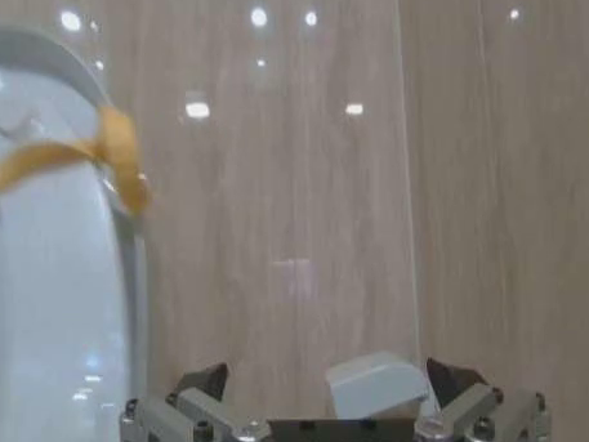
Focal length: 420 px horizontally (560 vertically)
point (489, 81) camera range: 18 in
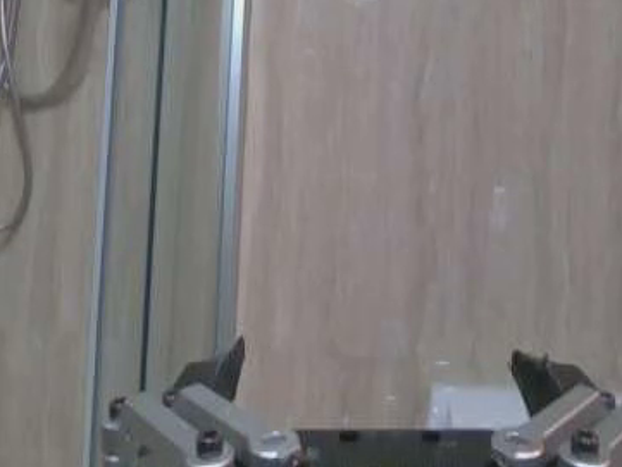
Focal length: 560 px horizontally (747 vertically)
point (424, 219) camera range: 44 in
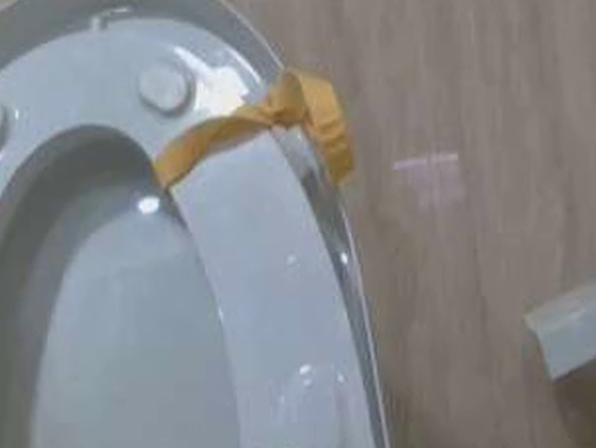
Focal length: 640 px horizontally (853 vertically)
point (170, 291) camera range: 19 in
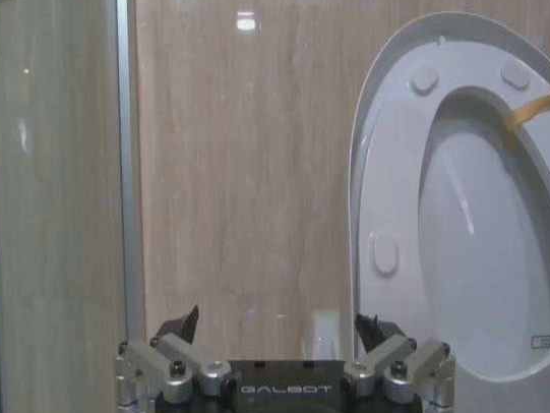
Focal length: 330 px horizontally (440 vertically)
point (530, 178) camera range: 20 in
